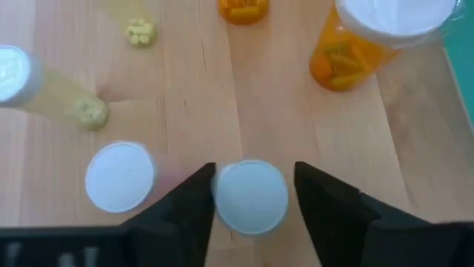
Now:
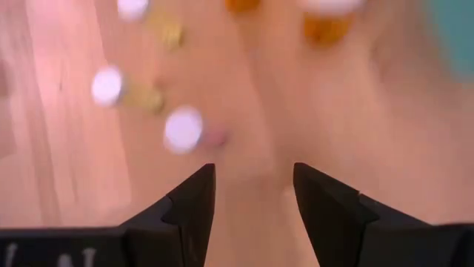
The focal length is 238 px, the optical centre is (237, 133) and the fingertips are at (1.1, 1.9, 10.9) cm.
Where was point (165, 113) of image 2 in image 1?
[105, 133]
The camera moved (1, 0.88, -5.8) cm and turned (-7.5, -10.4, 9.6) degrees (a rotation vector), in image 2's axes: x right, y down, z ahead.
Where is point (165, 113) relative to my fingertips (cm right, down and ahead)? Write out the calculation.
Match in image 1: (105, 133)
Lens distortion: small
Corrected for the turn = (105, 133) rotated by (7.5, 10.4, -9.6) degrees = (156, 120)
Parallax in x = 156 − 165 = -9 px, too small to triangulate
Depth by eye ≈ 22.7 cm
Right of the camera = (x − centre x) × depth ÷ focal length = (165 − 237) × 22.7 ÷ 238 = -6.9 cm
Down from the camera = (y − centre y) × depth ÷ focal length = (113 − 133) × 22.7 ÷ 238 = -1.9 cm
Offset = (right, down, depth) − fingertips = (-6.9, -1.9, 22.7) − (1.1, 1.9, 10.9) = (-8.0, -3.8, 11.8) cm
If I closed now, would that point be between the fingertips? no
